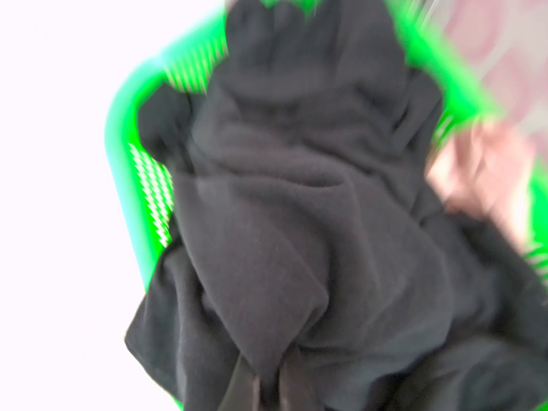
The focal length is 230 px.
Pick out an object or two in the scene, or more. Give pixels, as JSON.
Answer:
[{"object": "black garment", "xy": [296, 213]}]

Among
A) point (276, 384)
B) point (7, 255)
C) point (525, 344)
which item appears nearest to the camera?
point (276, 384)

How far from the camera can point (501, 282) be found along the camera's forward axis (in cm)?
15.1

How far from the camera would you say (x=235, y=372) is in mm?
67

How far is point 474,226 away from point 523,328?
59mm

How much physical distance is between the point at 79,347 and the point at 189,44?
1.111 ft

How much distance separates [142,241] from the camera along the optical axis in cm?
18.1

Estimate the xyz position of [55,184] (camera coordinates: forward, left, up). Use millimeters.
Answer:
(316, 308, 28)

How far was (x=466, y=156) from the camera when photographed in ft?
0.563

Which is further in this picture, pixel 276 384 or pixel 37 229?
pixel 37 229

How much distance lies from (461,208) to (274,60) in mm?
178

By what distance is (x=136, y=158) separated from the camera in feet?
0.667

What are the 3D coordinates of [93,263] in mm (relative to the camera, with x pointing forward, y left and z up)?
(284, 228, -69)

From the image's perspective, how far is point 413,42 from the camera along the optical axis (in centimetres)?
21.0

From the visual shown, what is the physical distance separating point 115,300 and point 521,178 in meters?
0.394

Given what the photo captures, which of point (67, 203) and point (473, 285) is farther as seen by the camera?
point (67, 203)

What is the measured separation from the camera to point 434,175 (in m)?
0.173

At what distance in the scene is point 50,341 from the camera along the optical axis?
271mm
